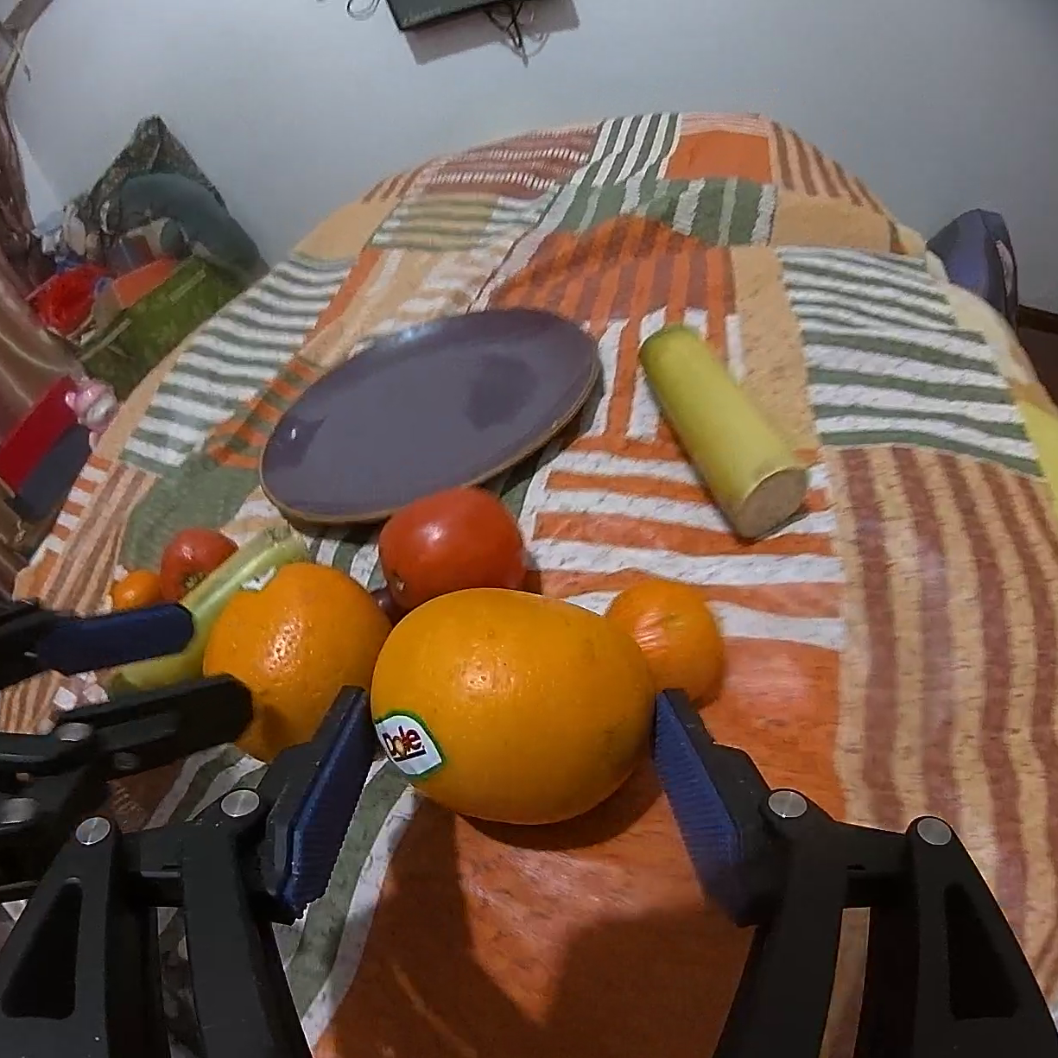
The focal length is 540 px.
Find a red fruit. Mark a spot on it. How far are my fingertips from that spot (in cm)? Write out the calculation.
Where the fingertips would meet: at (514, 715), depth: about 12.9 cm
Red fruit: at (454, 539), depth: about 16.6 cm
Forward = object depth - fingertip depth = 16.6 - 12.9 = 3.7 cm
Right of the fingertips: about -1.8 cm
Down from the fingertips: about -4.5 cm
Total distance = sqrt(forward^2 + right^2 + down^2) = sqrt(3.7^2 + (-1.8)^2 + (-4.5)^2) = 6.1 cm
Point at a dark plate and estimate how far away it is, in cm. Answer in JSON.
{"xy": [454, 399], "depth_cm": 28.2}
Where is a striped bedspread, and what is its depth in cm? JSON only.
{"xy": [953, 641], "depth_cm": 13.0}
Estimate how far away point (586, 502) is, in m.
0.20
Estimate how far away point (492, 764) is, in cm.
9.4
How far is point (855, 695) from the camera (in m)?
0.14
